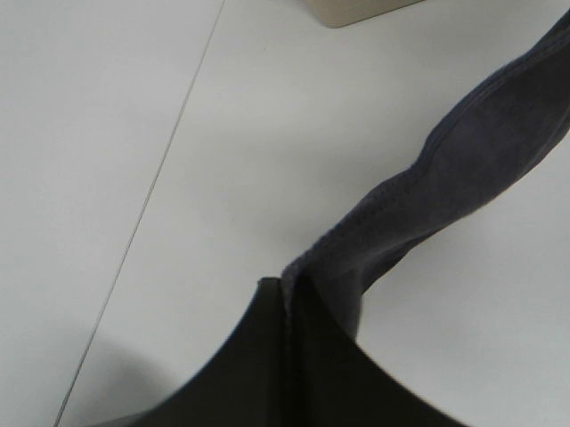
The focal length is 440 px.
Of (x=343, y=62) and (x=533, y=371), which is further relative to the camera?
(x=343, y=62)

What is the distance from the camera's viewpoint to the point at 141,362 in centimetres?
51.8

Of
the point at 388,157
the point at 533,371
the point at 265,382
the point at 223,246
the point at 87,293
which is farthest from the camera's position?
the point at 87,293

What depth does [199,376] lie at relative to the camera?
0.239 ft

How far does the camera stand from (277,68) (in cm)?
55.1

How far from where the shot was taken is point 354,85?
1.678 feet

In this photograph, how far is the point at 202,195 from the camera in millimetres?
543

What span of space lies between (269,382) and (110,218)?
55.6cm

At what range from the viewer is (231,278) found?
1.659 ft

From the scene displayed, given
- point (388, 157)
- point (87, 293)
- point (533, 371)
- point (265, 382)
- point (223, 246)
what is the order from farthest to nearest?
point (87, 293) → point (223, 246) → point (388, 157) → point (533, 371) → point (265, 382)

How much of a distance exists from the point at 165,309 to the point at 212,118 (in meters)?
0.242

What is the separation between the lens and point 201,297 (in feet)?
1.679

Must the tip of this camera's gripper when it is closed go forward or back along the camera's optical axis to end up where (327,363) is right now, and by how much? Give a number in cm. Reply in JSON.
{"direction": "back", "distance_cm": 4.4}

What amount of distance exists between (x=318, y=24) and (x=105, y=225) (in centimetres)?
37.5

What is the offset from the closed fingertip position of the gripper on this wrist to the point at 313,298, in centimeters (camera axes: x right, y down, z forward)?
(0.7, -0.7, -1.9)

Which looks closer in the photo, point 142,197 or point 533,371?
point 533,371

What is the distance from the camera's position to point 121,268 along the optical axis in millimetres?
557

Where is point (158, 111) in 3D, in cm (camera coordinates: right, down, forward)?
(-16.9, -11.2, 59.6)

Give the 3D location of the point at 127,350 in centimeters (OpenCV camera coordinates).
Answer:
(-18.5, 18.6, 52.7)

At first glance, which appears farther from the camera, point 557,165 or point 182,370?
point 182,370

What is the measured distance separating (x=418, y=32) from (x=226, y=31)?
0.247 meters

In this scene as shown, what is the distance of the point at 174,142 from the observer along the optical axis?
57.5 cm

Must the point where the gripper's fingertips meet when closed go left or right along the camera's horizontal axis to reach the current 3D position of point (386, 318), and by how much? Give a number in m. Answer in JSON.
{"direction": "right", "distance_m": 0.104}

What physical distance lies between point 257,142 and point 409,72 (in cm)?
19.1

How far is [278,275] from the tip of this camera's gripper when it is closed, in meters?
0.372

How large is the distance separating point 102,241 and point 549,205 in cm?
51.2

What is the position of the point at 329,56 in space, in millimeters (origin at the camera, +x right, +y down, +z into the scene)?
(56, -166, 530)
